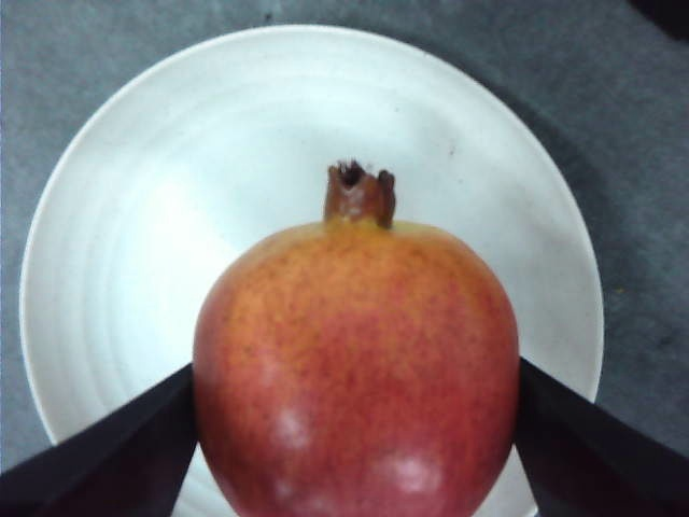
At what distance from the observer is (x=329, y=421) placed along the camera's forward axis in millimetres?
83

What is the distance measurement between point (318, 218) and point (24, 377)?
0.465ft

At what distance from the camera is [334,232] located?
0.10m

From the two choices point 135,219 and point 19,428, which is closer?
point 135,219

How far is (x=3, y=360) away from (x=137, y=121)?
120 millimetres

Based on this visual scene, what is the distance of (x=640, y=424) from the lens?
0.18 meters

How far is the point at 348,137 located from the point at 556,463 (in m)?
0.12

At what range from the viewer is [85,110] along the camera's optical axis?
19.1cm

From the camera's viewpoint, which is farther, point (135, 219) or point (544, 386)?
point (135, 219)

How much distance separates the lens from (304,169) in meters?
0.18

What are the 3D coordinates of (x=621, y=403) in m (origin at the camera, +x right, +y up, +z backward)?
(0.098, -0.054, -0.179)

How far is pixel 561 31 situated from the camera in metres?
0.17

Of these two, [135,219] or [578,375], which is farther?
[135,219]

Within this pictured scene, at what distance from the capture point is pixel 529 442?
4.19 inches

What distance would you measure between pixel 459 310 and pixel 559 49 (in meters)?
0.13

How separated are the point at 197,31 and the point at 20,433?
0.590ft

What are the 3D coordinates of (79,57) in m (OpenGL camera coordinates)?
(-0.106, 0.077, -0.189)

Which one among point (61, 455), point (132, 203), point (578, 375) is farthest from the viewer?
point (132, 203)

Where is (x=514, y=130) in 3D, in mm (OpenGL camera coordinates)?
(51, 40, -154)

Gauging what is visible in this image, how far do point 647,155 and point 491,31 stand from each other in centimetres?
7.0

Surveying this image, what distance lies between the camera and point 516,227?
0.544 ft

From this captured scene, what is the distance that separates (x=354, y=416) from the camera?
82mm

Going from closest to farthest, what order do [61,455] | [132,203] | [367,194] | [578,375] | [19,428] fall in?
[61,455], [367,194], [578,375], [132,203], [19,428]
